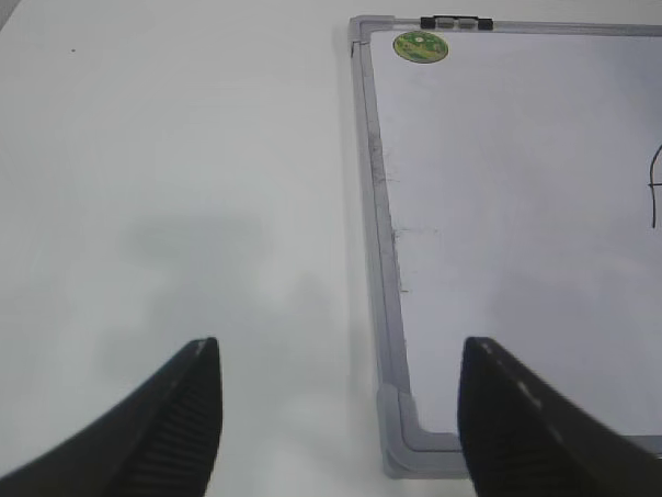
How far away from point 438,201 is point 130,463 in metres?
0.362

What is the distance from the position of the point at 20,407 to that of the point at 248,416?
12.9cm

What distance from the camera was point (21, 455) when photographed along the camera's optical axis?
0.296 m

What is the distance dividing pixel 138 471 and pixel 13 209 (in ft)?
1.261

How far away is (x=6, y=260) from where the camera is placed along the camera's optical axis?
369 mm

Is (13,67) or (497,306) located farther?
(13,67)

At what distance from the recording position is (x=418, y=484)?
29.7cm

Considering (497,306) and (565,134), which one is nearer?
(497,306)

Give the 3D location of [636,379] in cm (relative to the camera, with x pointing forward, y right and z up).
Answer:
(33.4, 18.6, -7.9)

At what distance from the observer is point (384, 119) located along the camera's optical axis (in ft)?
1.531

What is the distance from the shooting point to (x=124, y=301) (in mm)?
355

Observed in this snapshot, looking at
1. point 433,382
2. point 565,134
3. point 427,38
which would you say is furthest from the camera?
point 427,38

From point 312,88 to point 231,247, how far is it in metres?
0.192

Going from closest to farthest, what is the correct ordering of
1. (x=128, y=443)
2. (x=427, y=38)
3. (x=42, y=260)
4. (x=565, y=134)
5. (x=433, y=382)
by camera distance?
(x=128, y=443)
(x=433, y=382)
(x=42, y=260)
(x=565, y=134)
(x=427, y=38)

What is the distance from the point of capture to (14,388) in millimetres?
317

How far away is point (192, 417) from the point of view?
0.099 meters

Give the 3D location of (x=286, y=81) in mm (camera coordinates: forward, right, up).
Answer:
(501, -41, 156)

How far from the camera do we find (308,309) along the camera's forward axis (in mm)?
357

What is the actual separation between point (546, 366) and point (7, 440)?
313 mm

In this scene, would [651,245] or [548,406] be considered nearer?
[548,406]

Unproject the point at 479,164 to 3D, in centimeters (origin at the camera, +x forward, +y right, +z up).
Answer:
(43.8, 12.1, 6.9)

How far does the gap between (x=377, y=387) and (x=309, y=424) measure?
0.046m

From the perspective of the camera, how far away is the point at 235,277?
370 mm
